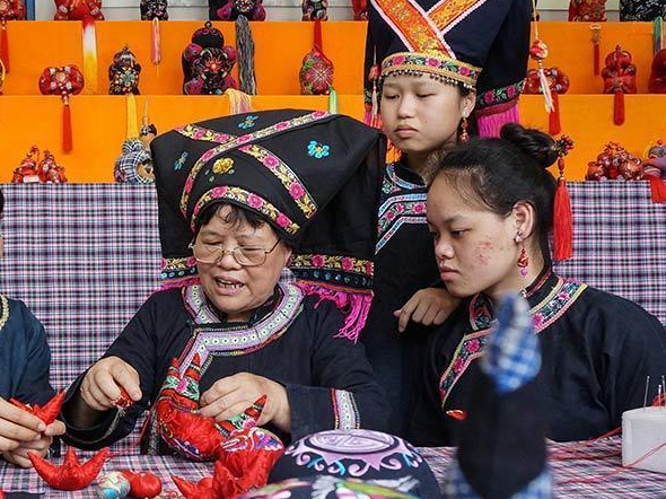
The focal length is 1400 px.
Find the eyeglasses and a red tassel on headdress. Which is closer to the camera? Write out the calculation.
Eyeglasses: pixel (236, 253), depth ≈ 183.6 cm
Red tassel on headdress: pixel (562, 209), depth ≈ 215.1 cm
Comparison: 183.6 < 215.1
Closer: eyeglasses
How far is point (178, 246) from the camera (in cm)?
198.0
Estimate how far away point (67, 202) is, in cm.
272.3
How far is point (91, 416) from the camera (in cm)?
185.0
